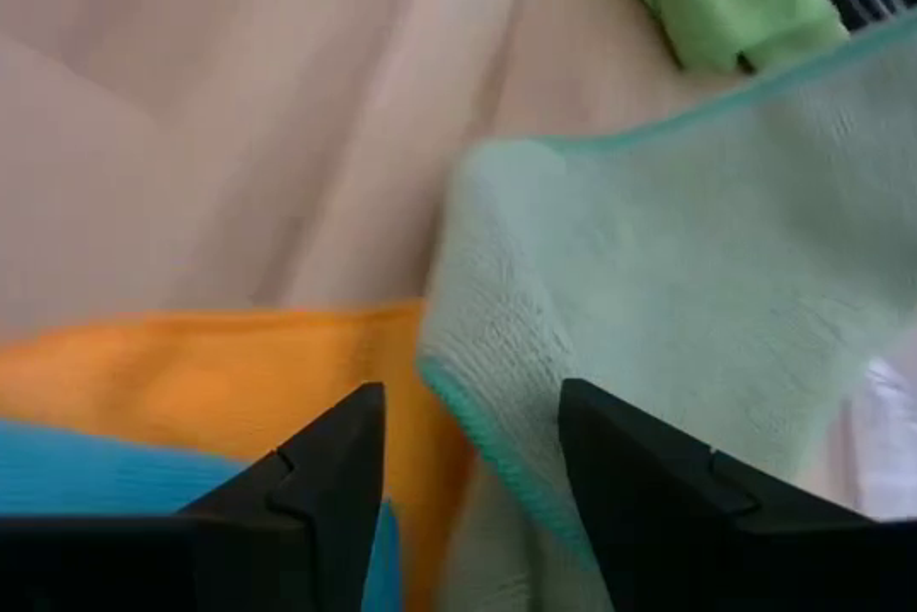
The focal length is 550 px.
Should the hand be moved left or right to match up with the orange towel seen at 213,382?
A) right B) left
B
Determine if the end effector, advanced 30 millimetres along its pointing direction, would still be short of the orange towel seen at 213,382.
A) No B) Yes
A
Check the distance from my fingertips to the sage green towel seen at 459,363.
0.9 centimetres.
